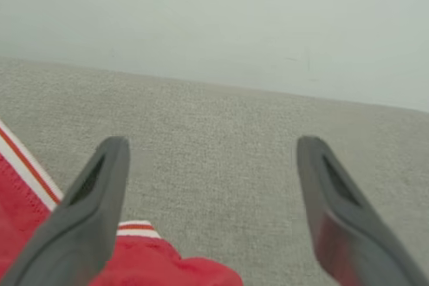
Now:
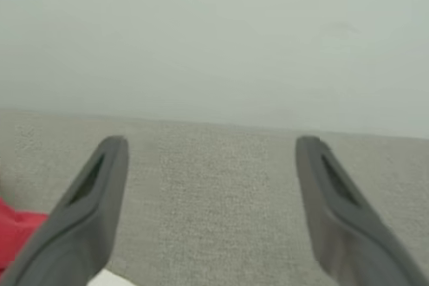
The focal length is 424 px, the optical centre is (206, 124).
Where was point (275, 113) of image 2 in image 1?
[246, 73]
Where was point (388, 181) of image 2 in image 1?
[353, 147]
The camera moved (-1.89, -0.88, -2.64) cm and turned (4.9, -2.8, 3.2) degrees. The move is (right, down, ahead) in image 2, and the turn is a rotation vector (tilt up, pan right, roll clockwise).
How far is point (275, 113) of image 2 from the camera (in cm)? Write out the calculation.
Match in image 1: (246, 73)
Lens distortion: small
With the camera's turn undone = (246, 73) rotated by (-4.9, 2.8, -3.2) degrees = (265, 107)
Parallax in x = 265 − 275 = -10 px
Pixels from centre = 265 − 206 = 59 px
Depth = (focal length × move right − pixels from centre × move ahead) / parallax = (424 × (-1.89) − 59 × (-2.64)) / (-10) = (-801.36 − (-155.76)) / (-10) = -645.6 / (-10) = 64.6 cm
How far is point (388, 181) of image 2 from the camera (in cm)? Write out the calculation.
Match in image 1: (353, 147)
Lens distortion: small
With the camera's turn undone = (353, 147) rotated by (-4.9, 2.8, -3.2) degrees = (380, 175)
Parallax in x = 380 − 388 = -8 px, too small to triangulate
Depth ≈ 37.0 cm
